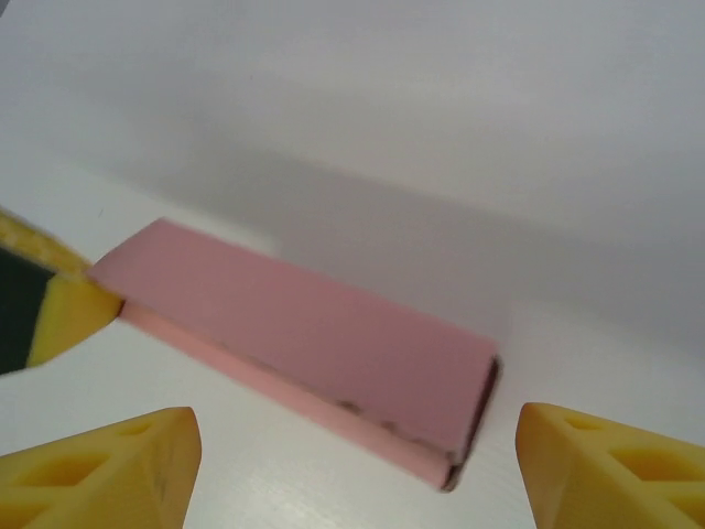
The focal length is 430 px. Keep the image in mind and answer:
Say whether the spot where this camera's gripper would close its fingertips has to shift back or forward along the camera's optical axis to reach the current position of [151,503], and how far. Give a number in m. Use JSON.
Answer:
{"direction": "back", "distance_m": 0.019}

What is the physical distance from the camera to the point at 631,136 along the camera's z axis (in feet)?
0.735

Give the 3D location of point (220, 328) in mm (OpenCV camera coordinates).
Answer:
(-46, 22, 148)

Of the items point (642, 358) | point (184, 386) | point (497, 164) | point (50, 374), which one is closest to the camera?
point (642, 358)

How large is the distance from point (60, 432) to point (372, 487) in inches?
9.19

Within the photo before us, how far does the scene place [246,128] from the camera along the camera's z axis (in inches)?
12.32

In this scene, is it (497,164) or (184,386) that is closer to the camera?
(497,164)

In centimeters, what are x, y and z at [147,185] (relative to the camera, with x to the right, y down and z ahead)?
(-16.2, -6.1, 33.3)

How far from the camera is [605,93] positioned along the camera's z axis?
234mm

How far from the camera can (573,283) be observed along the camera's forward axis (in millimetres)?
217

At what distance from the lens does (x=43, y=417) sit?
312 mm

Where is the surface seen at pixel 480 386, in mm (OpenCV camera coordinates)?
(36, 35, 123)

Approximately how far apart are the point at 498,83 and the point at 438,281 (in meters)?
0.125

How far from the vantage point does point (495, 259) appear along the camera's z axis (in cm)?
23.3

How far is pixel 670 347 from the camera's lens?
197 mm

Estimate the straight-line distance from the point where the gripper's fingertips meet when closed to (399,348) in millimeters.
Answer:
43

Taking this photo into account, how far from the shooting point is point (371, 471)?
22.8 centimetres

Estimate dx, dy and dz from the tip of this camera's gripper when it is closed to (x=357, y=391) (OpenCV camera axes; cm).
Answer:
(0.0, 0.2, 3.4)

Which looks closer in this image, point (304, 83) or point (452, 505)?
point (452, 505)

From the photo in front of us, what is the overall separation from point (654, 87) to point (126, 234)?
35.7 centimetres

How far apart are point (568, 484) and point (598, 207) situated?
185mm

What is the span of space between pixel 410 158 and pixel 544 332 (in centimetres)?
12.6

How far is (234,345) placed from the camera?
143 millimetres

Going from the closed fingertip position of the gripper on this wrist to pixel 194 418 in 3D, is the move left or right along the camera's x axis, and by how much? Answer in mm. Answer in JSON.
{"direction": "left", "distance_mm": 36}

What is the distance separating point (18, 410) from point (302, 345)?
311mm

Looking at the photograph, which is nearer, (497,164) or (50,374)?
(497,164)

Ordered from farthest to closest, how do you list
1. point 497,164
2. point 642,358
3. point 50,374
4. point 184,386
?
point 50,374
point 184,386
point 497,164
point 642,358
